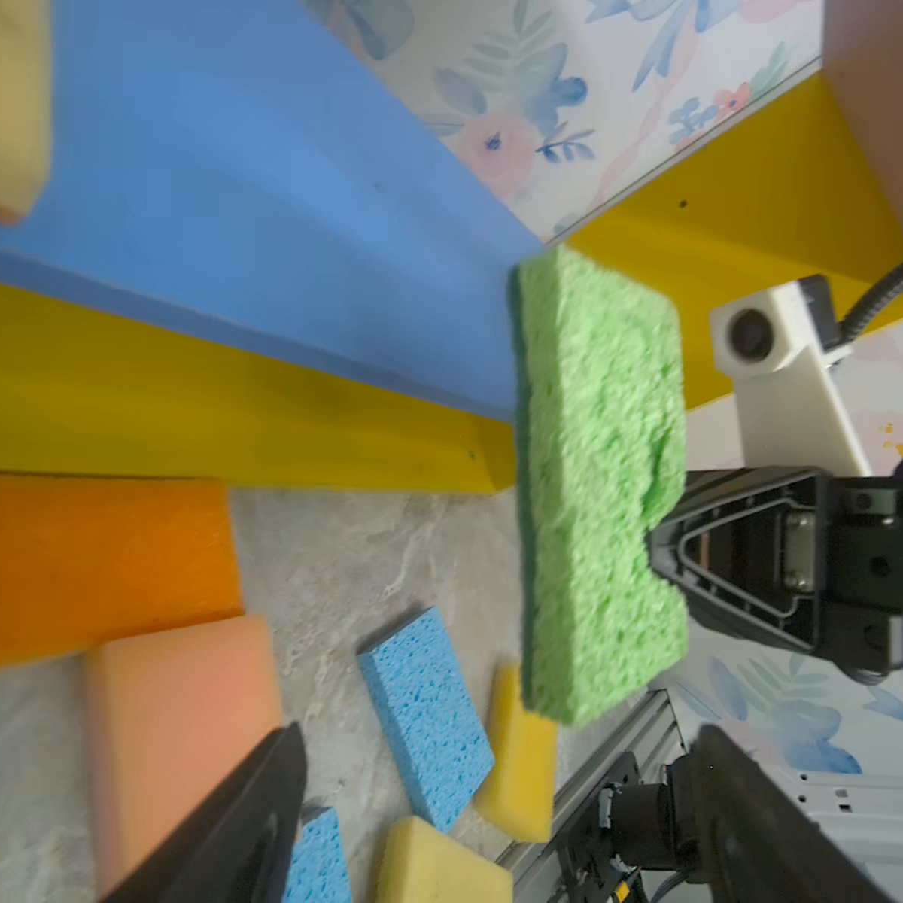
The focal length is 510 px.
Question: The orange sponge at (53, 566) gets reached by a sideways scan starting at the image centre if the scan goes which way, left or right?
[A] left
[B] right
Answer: A

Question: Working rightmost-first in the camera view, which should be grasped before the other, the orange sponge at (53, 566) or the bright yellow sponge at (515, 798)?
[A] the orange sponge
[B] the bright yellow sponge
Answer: B

